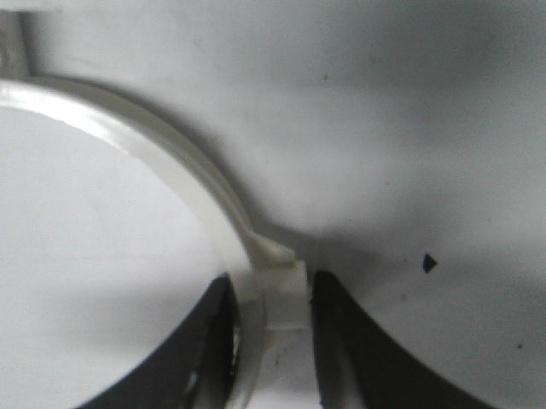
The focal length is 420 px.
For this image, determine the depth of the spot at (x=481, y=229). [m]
Its depth is about 0.123 m.
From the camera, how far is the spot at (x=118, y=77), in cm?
11.1 cm.
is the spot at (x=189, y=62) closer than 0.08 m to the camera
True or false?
False.
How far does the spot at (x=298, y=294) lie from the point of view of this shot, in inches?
It's roughly 4.4 in from the lens.
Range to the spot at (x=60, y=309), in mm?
Close to 130 mm.
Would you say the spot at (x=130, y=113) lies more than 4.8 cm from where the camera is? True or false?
True.
